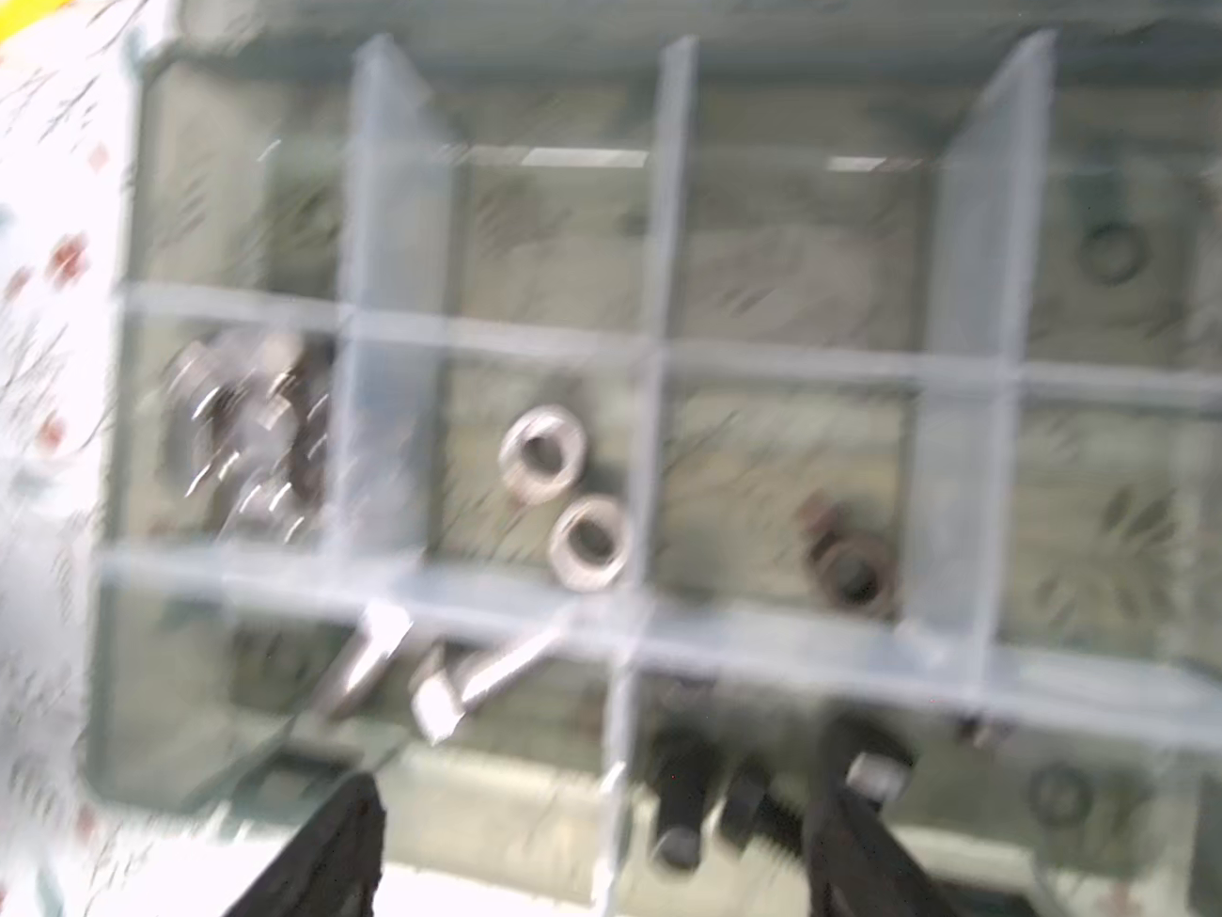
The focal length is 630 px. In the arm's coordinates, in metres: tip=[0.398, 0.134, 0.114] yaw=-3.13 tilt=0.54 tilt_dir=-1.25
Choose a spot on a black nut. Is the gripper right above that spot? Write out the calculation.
Black nut: at (849, 571)
Spot straight below the gripper: (626, 696)
Error right in the picture ≈ 0.059 m
Error up in the picture ≈ 0.020 m
Picture right, in the arm's axes = (cos(yaw), sin(yaw)) = (cos(-3.13), sin(-3.13)) = (-1.000, -0.012)
Picture up, in the arm's axes = (-sin(yaw), cos(yaw)) = (0.012, -1.000)
Move = error right × picture right + error up × picture up = 0.059 × (-1.000, -0.012) + 0.020 × (0.012, -1.000) = (-0.059, -0.021) m
New position = tip + move = (0.398, 0.134) + (-0.059, -0.021) = (0.339, 0.113) m
Distance to move = √((-0.059)² + (-0.021)²) = 0.063 m
Lined up (within 0.02 m)? 0.063 ≥ 0.02, so no
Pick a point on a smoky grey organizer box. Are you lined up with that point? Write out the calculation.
Smoky grey organizer box: at (116, 679)
Spot straight below the gripper: (626, 696)
Error right in the picture ≈ -0.146 m
Error up in the picture ≈ -0.006 m, ignoring height (the point only appears above the landing spot because of the viewpoint)
Picture right, in the arm's axes = (cos(yaw), sin(yaw)) = (cos(-3.13), sin(-3.13)) = (-1.000, -0.012)
Picture up, in the arm's axes = (-sin(yaw), cos(yaw)) = (0.012, -1.000)
Move = error right × picture right + error up × picture up = -0.146 × (-1.000, -0.012) + (-0.006) × (0.012, -1.000) = (0.146, 0.008) m
New position = tip + move = (0.398, 0.134) + (0.146, 0.008) = (0.544, 0.142) m
Distance to move = √(0.146² + 0.008²) = 0.146 m
Lined up (within 0.02 m)? 0.146 ≥ 0.02, so no
